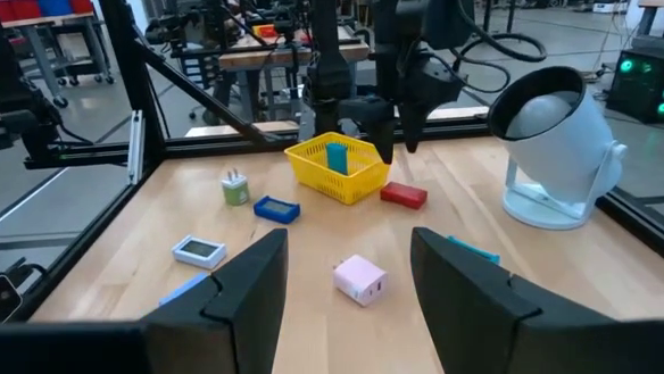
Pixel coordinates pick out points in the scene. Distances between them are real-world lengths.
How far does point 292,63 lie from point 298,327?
176.6 centimetres

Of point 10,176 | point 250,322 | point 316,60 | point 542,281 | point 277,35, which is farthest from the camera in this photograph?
point 10,176

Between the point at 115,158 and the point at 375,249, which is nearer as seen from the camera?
the point at 375,249

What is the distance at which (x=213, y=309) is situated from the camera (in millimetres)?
60

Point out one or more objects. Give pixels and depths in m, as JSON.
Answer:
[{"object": "round white-and-grey cylinder", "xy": [554, 150], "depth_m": 0.423}]

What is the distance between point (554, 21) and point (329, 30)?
5971 millimetres

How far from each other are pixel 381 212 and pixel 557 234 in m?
0.227

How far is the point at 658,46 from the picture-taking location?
2874 mm

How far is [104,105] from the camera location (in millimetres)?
3931

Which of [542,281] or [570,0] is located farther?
[570,0]

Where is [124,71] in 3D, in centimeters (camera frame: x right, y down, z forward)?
(-38.9, -21.7, 67.1)

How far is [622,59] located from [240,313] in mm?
3848

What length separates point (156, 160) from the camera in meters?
0.748

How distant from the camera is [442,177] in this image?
24.69 inches

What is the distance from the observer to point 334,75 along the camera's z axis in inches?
26.46

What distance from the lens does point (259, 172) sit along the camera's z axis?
2.255ft

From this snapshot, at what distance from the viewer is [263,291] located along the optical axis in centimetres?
7.5

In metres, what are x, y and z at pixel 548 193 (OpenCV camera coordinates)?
(0.294, 0.009, 0.508)
